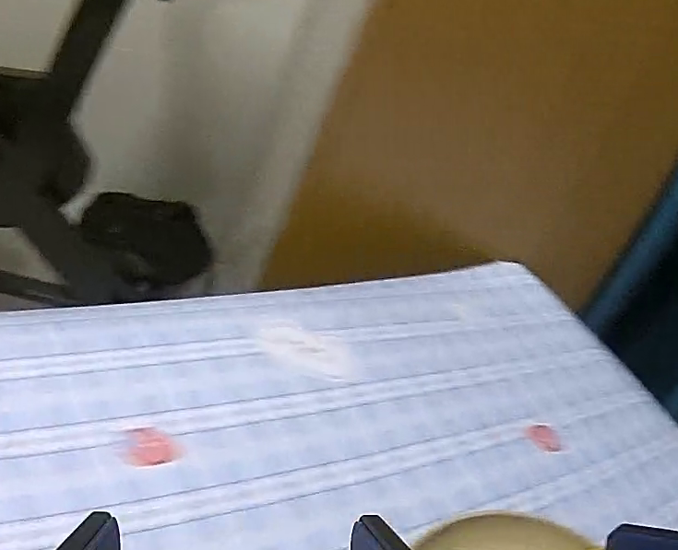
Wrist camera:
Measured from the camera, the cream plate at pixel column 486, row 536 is 0.307 m away.
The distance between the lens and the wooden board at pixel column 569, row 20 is 0.498 m.
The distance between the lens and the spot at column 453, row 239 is 0.609 m.
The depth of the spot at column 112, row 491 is 0.278 m.
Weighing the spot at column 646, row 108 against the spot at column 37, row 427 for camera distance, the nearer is the spot at column 37, row 427.
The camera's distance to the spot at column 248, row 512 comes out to 0.297 m.
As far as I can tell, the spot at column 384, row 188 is 0.574 m from the camera.
